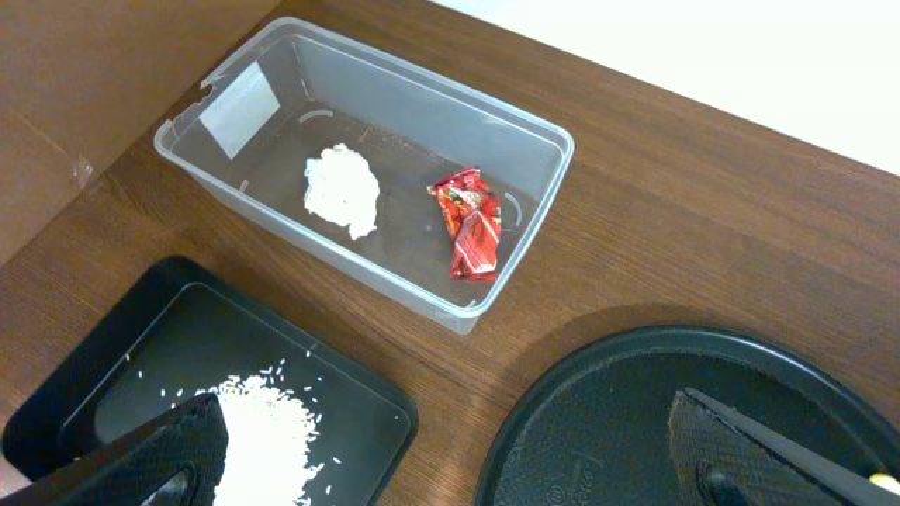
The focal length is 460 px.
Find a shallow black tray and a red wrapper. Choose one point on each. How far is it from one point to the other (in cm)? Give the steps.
Shallow black tray: pixel (186, 332), depth: about 40.1 cm
Red wrapper: pixel (467, 198), depth: about 42.8 cm
Gap in the image plane: about 27.7 cm
Depth gap = 42.8 - 40.1 = 2.7 cm
Straight-line distance = sqrt(gap in the image plane^2 + depth gap^2) = sqrt(27.7^2 + 2.7^2) = 27.8 cm
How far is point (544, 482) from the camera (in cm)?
35.2
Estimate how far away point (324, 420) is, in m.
0.37
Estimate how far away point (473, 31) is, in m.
0.58
